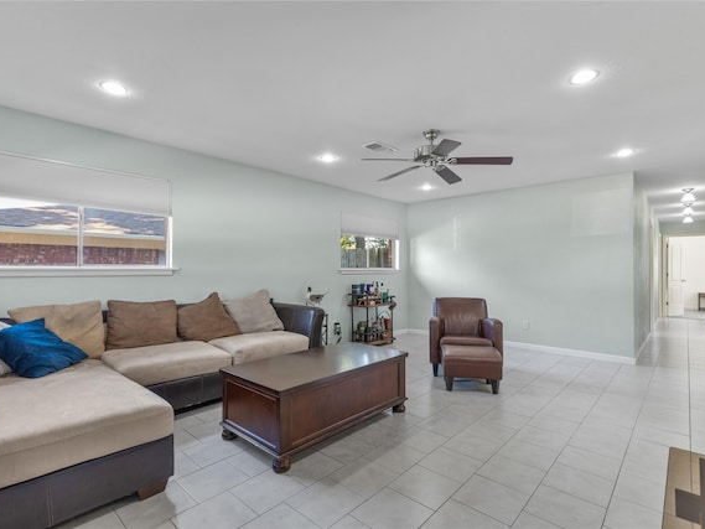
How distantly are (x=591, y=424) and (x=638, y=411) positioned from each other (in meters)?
0.63

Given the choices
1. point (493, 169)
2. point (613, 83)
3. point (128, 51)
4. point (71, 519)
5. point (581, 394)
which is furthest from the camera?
point (493, 169)

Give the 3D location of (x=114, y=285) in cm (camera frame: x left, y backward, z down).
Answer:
(227, -348, 20)

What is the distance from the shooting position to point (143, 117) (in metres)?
3.10

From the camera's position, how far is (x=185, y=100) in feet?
9.22

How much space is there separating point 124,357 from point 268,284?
208cm

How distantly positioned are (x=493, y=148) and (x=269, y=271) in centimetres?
298

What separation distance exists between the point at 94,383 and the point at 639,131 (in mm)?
4747

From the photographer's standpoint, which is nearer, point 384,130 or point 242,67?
point 242,67

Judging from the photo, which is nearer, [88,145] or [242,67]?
[242,67]

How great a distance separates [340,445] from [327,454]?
0.47 feet

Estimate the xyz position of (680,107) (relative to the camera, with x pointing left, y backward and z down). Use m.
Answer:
(-2.50, -2.92, -1.20)

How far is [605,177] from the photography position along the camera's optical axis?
504cm

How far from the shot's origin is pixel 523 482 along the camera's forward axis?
216 cm

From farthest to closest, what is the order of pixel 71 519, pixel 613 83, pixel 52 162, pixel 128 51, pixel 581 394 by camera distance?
1. pixel 581 394
2. pixel 52 162
3. pixel 613 83
4. pixel 128 51
5. pixel 71 519

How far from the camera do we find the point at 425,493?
2.03m

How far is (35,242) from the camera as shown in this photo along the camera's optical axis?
3.10m

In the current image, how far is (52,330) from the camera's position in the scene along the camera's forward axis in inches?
112

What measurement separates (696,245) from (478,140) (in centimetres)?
1173

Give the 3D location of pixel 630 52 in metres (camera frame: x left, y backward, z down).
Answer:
(-1.59, -2.19, -1.22)

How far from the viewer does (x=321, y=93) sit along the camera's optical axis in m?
2.70

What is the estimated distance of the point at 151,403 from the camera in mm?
1992
